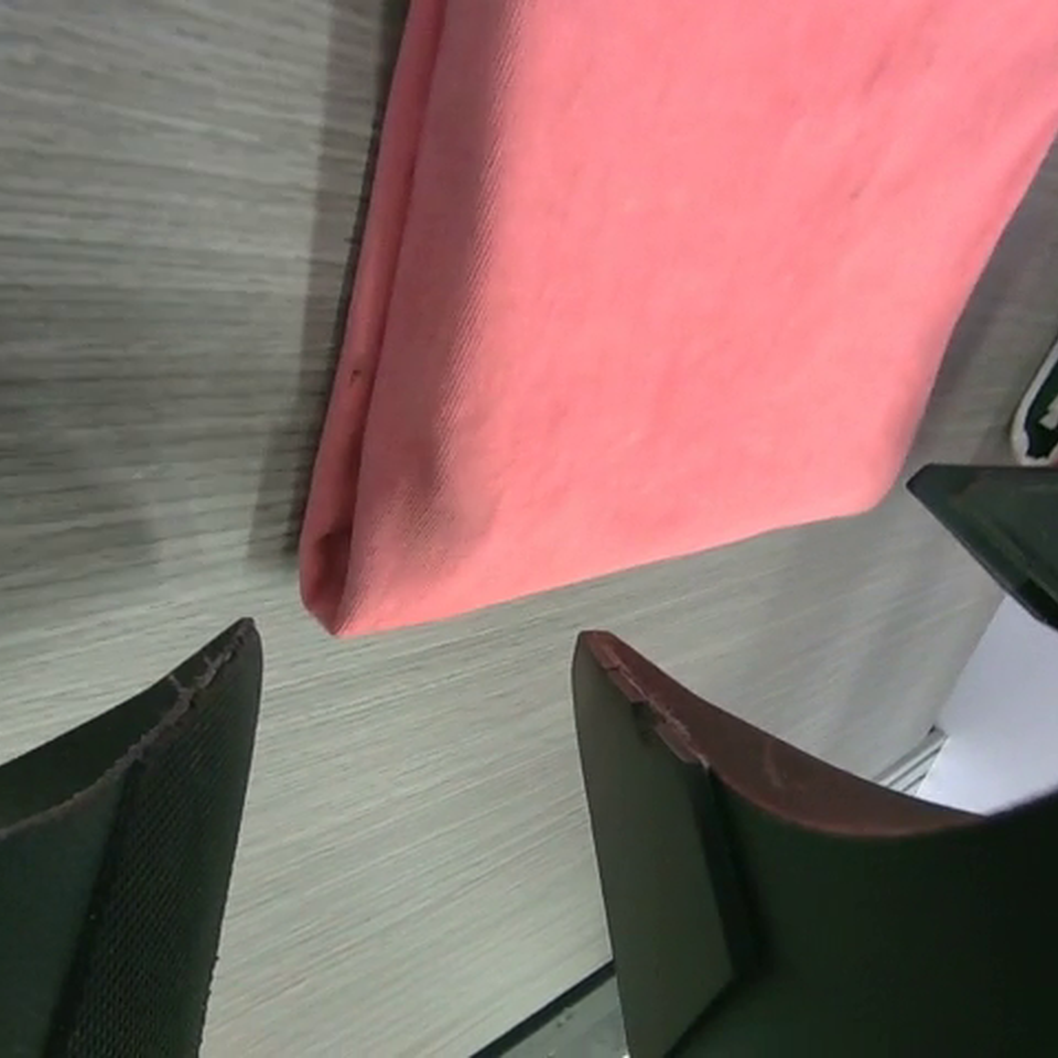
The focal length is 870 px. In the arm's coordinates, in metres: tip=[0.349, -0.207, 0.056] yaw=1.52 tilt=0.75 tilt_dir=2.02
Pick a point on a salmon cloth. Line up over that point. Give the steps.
Salmon cloth: pixel (677, 241)
Going straight down, the gripper lands at: (350, 583)
Gap right in the image ≈ 0.085 m
Gap up in the image ≈ 0.052 m
Image right, in the arm's axes = (cos(yaw), sin(yaw)) = (cos(1.52), sin(1.52)) = (0.051, 0.999)
Image up, in the arm's axes = (-sin(yaw), cos(yaw)) = (-0.999, 0.051)
Move = gap right * image right + gap up * image up = 0.085 * (0.051, 0.999) + 0.052 * (-0.999, 0.051) = (-0.048, 0.088) m
Goal = tip + move = (0.349, -0.207) + (-0.048, 0.088) = (0.301, -0.119) m
Length of the move = sqrt((-0.048)^2 + 0.088^2) = 0.100 m
Lined up to begin with (within 0.02 m)? 0.100 >= 0.02, so no
